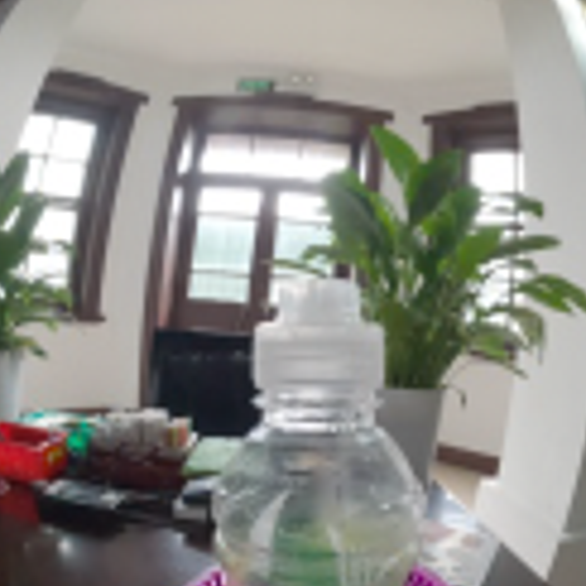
**Compute the norm of the vector from the surface at (170, 146) to the surface at (237, 338). Use cm.**
It comes to 281 cm.

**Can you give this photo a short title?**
Clear Bottle and Leafy Plants in a Bright Room.

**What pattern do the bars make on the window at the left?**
They form a grid that splits the glass into small panes.

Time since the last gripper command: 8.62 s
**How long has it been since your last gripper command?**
It has been 8.62 s since my last gripper command.

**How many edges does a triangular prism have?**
A triangular prism has nine edges.

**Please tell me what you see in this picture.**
I see a clear plastic bottle up close, with potted green plants, a dark table holding assorted items, and wood-framed windows and a door behind it.

**How far does the surface at (122, 583) lie from the point of view of this shot? Use cm.**
27 cm, roughly.

